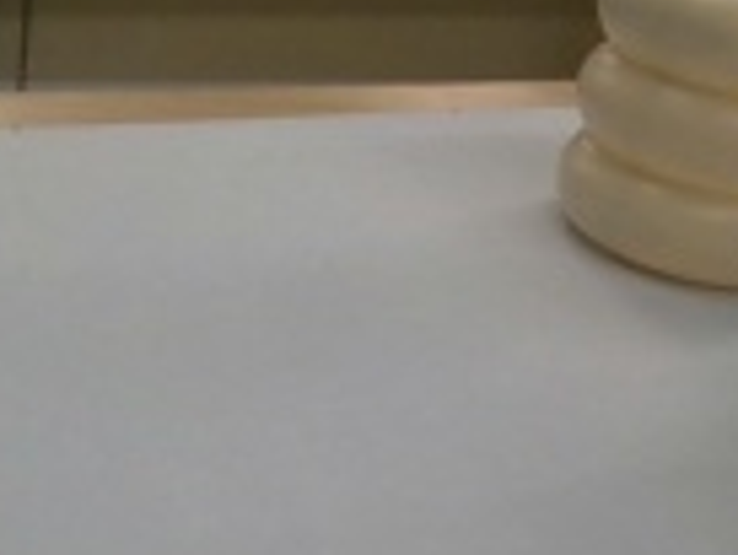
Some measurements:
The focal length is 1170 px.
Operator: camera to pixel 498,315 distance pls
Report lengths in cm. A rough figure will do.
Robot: ~36 centimeters
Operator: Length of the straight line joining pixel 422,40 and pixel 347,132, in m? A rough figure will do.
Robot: ~1.42 meters
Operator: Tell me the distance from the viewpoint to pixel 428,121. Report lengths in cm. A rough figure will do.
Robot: ~53 centimeters
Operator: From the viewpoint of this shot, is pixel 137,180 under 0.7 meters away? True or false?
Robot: true
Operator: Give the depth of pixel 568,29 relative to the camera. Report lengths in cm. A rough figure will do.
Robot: ~199 centimeters
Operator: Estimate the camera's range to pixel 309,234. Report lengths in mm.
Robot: ~399 millimeters
